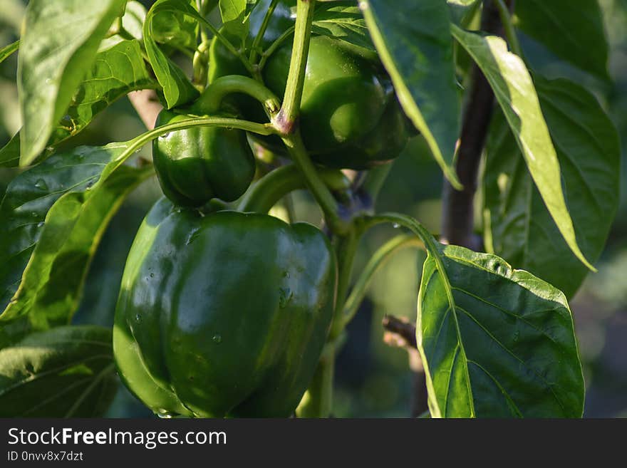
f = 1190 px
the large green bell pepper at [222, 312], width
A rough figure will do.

0.10 meters

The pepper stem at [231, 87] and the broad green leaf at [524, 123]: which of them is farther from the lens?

the pepper stem

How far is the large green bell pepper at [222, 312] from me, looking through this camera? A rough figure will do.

0.47 meters

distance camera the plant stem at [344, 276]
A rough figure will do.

0.52 meters

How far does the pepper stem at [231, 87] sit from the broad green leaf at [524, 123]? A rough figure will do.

0.12 meters

